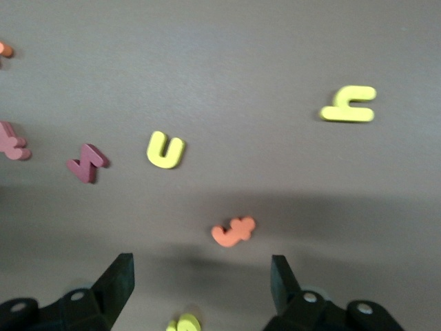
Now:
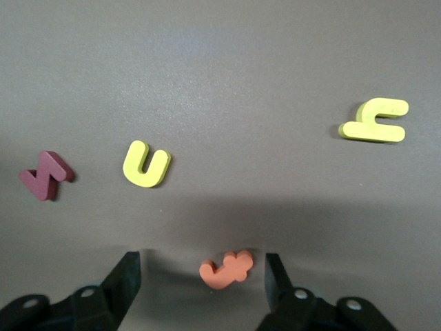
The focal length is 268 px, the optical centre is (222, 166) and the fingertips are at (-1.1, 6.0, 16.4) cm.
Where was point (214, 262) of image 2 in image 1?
[223, 226]
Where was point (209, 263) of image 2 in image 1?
[219, 226]
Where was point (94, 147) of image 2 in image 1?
[123, 139]
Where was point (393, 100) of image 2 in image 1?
[362, 87]
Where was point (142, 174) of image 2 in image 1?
[162, 158]
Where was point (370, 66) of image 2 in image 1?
[343, 59]
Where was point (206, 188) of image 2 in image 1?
[214, 167]
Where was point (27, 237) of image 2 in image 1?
[74, 213]
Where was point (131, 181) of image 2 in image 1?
[154, 164]
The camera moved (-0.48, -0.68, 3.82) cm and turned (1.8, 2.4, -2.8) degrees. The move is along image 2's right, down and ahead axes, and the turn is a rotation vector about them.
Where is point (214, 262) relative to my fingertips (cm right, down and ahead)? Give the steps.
Same point in image 1: (223, 226)
Lens distortion: small
Corrected for the turn = (223, 226) rotated by (-1.8, -2.4, 2.8) degrees = (209, 235)
Shift in y = 235 - 262 = -27 px
Pixels from centre = 235 - 166 = 69 px
Depth = (focal length × move down - pixels from centre × move ahead) / shift = (268 × (-0.68) - 69 × 3.82) / (-27) = (-182.24 - 263.58) / (-27) = -445.82 / (-27) = 16.5 cm
Right of the camera = (x - centre x) × depth / focal length = (214 - 222) × 16.5 / 268 = -0.5 cm
Down from the camera = (y - centre y) × depth / focal length = (262 - 166) × 16.5 / 268 = 5.9 cm
From the fingertips = (right, down, depth) - fingertips = (-0.5, 5.9, 16.5) - (-1.1, 6.0, 16.4) = (0.6, -0.1, 0.1) cm
Between the fingers? yes
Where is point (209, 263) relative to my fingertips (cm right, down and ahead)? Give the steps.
Same point in image 1: (219, 226)
Lens distortion: small
Corrected for the turn = (219, 226) rotated by (-1.8, -2.4, 2.8) degrees = (205, 235)
Shift in y = 235 - 263 = -28 px
Pixels from centre = 235 - 166 = 69 px
Depth = (focal length × move down - pixels from centre × move ahead) / shift = (268 × (-0.68) - 69 × 3.82) / (-28) = (-182.24 - 263.58) / (-28) = -445.82 / (-28) = 15.9 cm
Right of the camera = (x - centre x) × depth / focal length = (209 - 222) × 15.9 / 268 = -0.8 cm
Down from the camera = (y - centre y) × depth / focal length = (263 - 166) × 15.9 / 268 = 5.8 cm
From the fingertips = (right, down, depth) - fingertips = (-0.8, 5.8, 15.9) - (-1.1, 6.0, 16.4) = (0.3, -0.2, -0.5) cm
Between the fingers? yes
